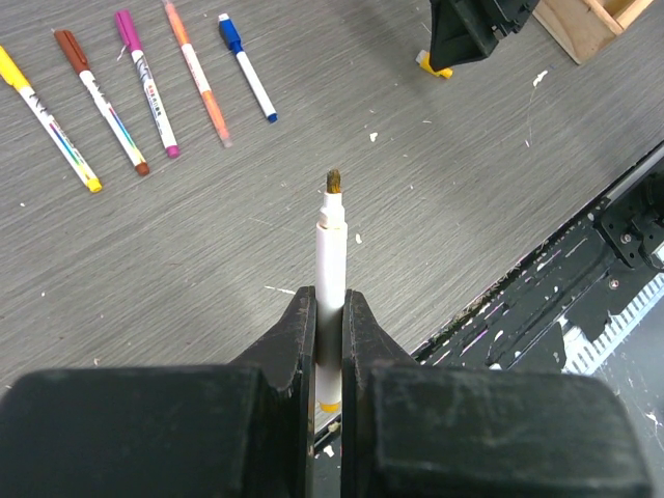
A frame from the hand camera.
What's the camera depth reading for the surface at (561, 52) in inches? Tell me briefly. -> Measured from the camera, the surface at (561, 52) is 19.5 inches away.
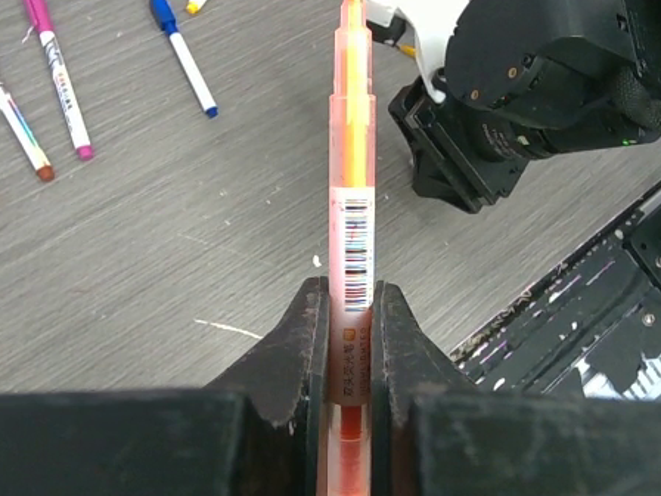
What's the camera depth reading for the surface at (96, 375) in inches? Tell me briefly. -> Measured from the camera, the surface at (96, 375) is 14.9 inches away.
